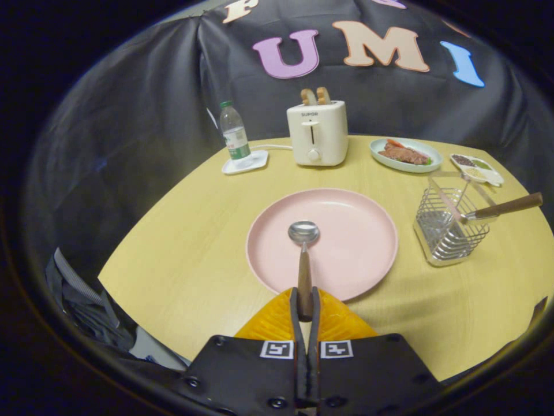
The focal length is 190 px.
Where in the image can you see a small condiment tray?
(476, 169)

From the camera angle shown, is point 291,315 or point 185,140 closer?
point 291,315

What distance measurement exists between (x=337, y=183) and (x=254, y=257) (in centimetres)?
25.7

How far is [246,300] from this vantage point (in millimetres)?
214

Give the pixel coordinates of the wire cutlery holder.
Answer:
[447,231]

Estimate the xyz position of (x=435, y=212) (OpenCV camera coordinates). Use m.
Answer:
(0.199, 0.005, 0.177)

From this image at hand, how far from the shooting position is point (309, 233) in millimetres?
272

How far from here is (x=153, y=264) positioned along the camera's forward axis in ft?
0.963

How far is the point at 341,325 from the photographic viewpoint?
0.269 ft

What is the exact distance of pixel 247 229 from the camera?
331 millimetres

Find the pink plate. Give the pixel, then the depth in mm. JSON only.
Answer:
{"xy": [360, 242], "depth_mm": 243}

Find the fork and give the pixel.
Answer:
(502, 208)

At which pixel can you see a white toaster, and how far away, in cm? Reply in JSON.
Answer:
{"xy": [317, 134], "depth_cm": 39.1}

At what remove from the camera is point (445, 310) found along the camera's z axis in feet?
0.395

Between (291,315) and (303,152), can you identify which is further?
(303,152)

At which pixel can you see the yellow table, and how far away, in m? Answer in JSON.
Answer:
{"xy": [193, 260], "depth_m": 0.290}

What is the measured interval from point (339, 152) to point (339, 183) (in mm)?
98

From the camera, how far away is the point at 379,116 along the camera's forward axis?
1.979 feet

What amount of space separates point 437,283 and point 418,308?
51 mm

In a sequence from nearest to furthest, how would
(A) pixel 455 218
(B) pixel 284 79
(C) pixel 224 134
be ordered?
(A) pixel 455 218
(C) pixel 224 134
(B) pixel 284 79

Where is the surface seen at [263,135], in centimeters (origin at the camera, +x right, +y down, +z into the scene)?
(-7.8, -41.1, 87.6)

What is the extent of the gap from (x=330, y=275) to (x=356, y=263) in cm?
3.9

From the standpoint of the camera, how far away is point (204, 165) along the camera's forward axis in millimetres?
696
